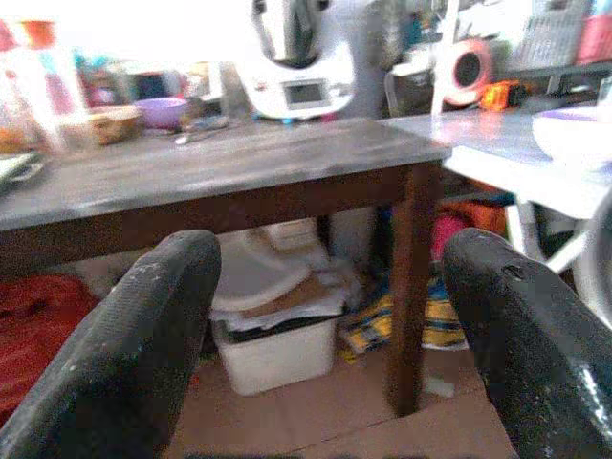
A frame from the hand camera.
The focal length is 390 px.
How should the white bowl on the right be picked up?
Gently, by its rim

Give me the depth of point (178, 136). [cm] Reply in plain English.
It's about 82.8 centimetres away.

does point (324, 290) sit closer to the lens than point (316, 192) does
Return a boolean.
false

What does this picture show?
A cluttered room with a dark-topped wooden table holding kitchen items, a white table beside it, and a white bin and cloths stored underneath, seen between two black gripper fingers.

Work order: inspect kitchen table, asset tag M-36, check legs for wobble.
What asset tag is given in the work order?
M-36

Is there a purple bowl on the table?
Yes, there is

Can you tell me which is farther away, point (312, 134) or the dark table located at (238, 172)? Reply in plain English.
Point (312, 134) is further.

